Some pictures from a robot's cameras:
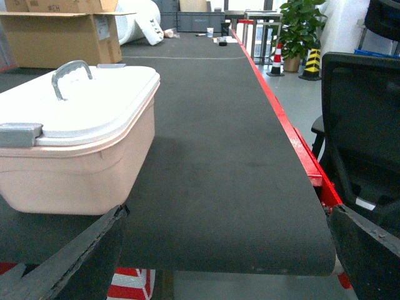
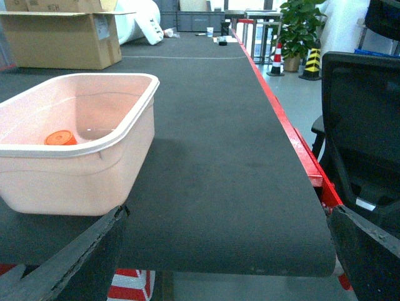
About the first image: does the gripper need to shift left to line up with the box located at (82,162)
Yes.
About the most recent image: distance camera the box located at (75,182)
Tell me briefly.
Approximately 329 mm.
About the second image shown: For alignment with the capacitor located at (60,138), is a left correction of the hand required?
Yes.
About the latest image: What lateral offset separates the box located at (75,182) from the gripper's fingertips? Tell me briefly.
It comes to 182 mm left.
